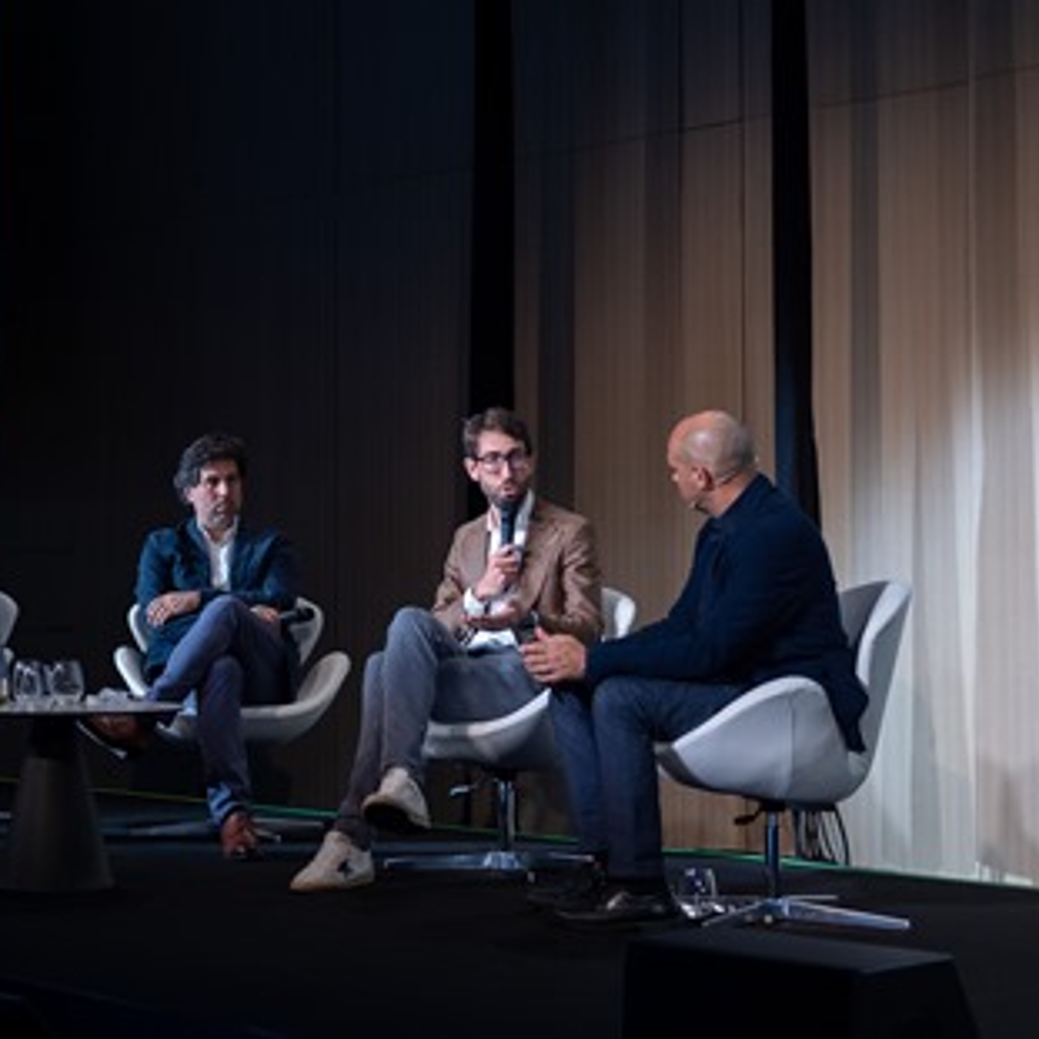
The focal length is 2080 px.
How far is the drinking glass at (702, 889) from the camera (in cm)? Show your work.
Edges: (702, 866), (702, 920)
Real size: about 11.2 cm
Apparent size = 920 - 866 = 54 px
Distance from the camera = focal length * real size / apparent size = 2080 * 11.2 / 54 = 431.4 cm
